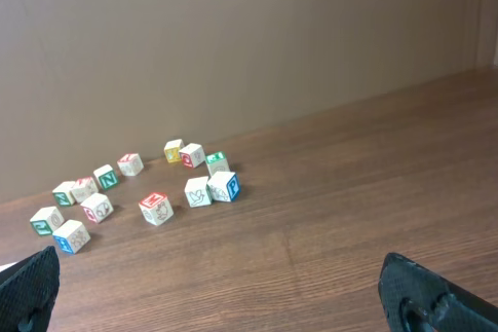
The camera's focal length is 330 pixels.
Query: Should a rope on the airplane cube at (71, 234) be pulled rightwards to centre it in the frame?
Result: Yes
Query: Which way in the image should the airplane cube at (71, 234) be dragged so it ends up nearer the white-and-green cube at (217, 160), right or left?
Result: Right
